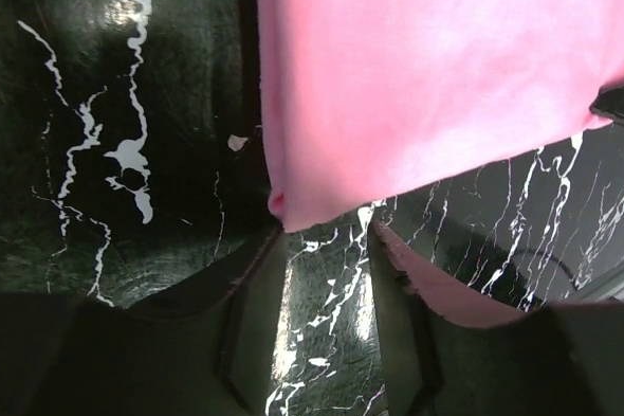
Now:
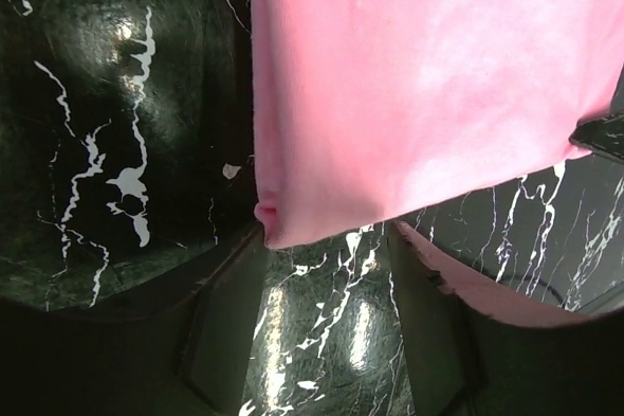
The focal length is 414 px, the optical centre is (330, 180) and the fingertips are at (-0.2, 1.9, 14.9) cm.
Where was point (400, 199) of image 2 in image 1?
[416, 172]
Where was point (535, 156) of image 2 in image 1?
[555, 125]
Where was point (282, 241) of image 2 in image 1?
[293, 223]
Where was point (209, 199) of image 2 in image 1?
[215, 173]
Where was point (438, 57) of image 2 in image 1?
[458, 19]
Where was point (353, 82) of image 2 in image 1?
[367, 43]
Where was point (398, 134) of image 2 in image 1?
[415, 103]
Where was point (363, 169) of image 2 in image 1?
[376, 142]
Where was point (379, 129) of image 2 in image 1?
[393, 96]
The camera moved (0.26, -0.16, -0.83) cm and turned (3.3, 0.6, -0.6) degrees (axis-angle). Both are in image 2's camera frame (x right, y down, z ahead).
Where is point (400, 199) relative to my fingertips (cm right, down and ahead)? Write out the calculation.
Same point in image 1: (416, 172)
Lens distortion: small, but there's too little parallax to triangulate reliably
Depth ~ 16.1 cm
Right of the camera = (x - centre x) * depth / focal length = (400 - 330) * 16.1 / 414 = 2.7 cm
Down from the camera = (y - centre y) * depth / focal length = (199 - 180) * 16.1 / 414 = 0.7 cm
Offset = (right, down, depth) - fingertips = (2.7, 0.7, 16.1) - (-0.2, 1.9, 14.9) = (2.9, -1.2, 1.2) cm
Is that point where the fingertips would close? no
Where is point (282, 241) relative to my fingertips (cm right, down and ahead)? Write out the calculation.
Same point in image 1: (293, 223)
Lens distortion: small
Corrected for the turn = (293, 223) rotated by (-3.3, -0.6, 0.6) degrees = (288, 247)
Disparity in x = 288 - 282 = 6 px, too small to triangulate
Depth ~ 13.5 cm
Right of the camera = (x - centre x) * depth / focal length = (282 - 330) * 13.5 / 414 = -1.6 cm
Down from the camera = (y - centre y) * depth / focal length = (241 - 180) * 13.5 / 414 = 2.0 cm
Offset = (right, down, depth) - fingertips = (-1.6, 2.0, 13.5) - (-0.2, 1.9, 14.9) = (-1.4, 0.1, -1.4) cm
Is that point where the fingertips would close? maybe
